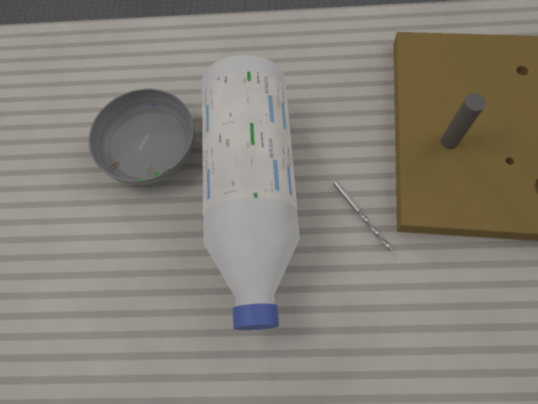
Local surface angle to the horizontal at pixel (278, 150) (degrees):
45°
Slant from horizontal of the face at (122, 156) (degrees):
0°
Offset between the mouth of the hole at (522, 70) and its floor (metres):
0.007 m
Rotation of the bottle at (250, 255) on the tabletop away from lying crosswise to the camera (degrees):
86°
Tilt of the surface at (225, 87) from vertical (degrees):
71°
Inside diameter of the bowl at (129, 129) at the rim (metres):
0.083 m
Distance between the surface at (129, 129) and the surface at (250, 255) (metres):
0.177 m
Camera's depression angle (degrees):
68°
